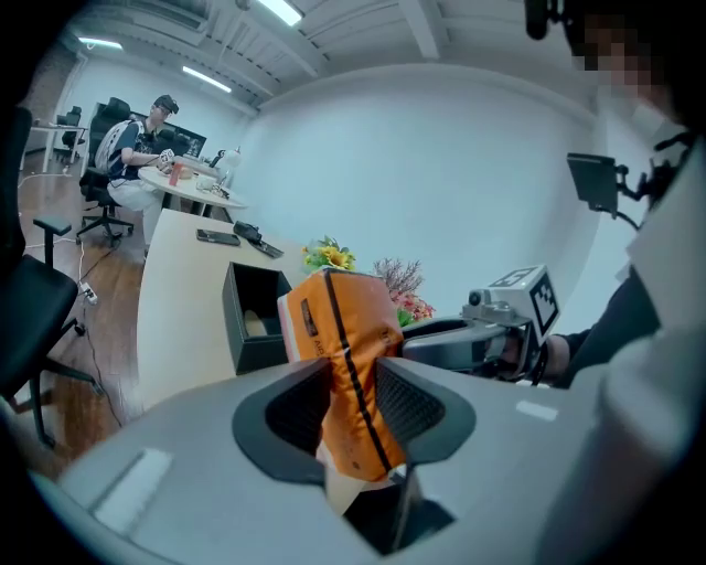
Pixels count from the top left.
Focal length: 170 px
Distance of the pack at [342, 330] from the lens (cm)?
10.6 cm
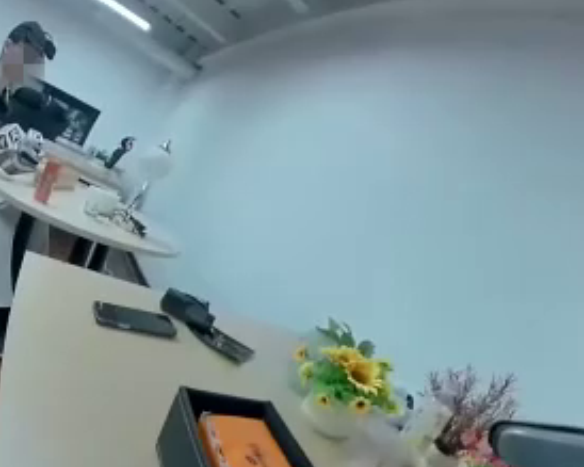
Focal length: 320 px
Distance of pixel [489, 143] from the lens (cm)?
121.3 cm
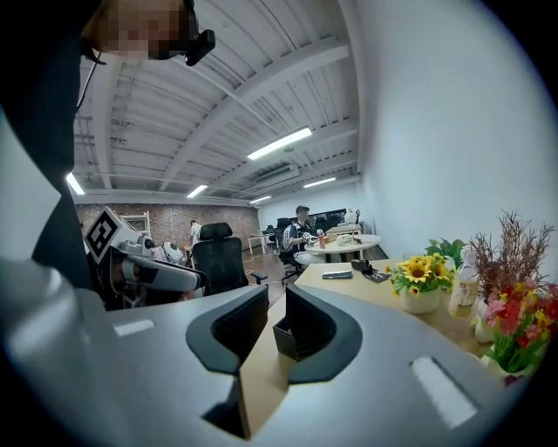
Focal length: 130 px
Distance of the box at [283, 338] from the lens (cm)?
24.9 cm
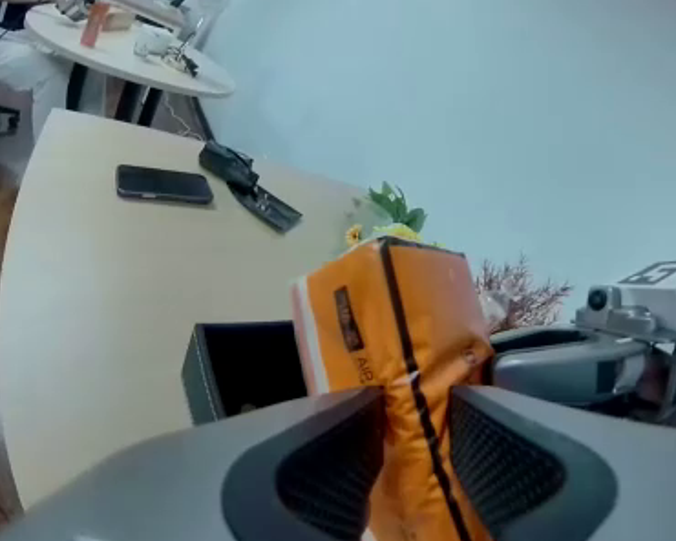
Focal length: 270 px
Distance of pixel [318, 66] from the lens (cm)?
146.3 cm
